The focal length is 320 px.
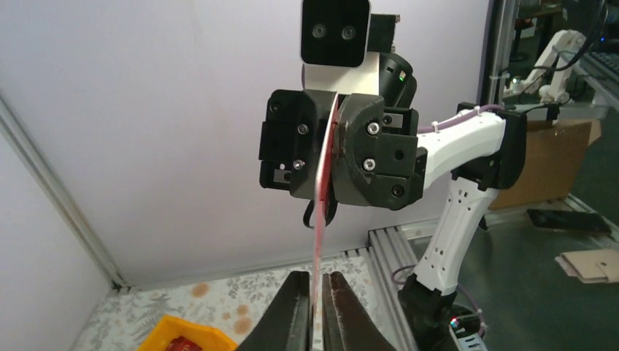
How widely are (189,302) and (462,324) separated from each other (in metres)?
0.621

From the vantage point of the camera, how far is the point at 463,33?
2.122ft

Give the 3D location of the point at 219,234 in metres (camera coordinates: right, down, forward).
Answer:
(-0.245, 0.160, 0.845)

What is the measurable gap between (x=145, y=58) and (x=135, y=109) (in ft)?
0.367

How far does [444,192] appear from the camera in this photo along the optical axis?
0.859 m

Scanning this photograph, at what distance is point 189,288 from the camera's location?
2.666 feet

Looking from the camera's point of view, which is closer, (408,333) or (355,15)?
(355,15)

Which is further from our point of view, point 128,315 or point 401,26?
point 128,315

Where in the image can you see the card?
(321, 220)

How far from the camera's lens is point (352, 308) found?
0.067 metres

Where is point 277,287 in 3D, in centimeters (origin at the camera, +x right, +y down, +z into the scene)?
(-8.3, 27.7, 77.9)

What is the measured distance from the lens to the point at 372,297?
2.346 ft

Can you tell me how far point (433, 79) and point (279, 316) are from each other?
0.721 metres

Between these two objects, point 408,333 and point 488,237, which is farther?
point 488,237

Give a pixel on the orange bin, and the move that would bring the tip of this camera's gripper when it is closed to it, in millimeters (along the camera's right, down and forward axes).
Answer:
(171, 333), offset (-293, 297, 561)

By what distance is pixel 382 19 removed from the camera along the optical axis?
0.192 metres

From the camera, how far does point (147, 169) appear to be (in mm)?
733

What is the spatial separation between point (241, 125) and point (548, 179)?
2.680ft

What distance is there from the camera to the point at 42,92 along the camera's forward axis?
627 millimetres
